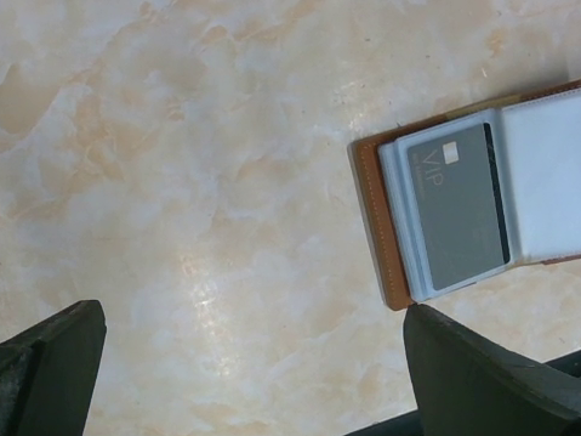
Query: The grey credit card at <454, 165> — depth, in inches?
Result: 11.5 in
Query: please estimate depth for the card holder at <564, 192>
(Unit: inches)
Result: 11.6 in
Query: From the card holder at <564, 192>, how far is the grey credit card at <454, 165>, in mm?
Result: 66 mm
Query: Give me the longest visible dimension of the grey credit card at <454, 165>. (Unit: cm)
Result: 8.4 cm
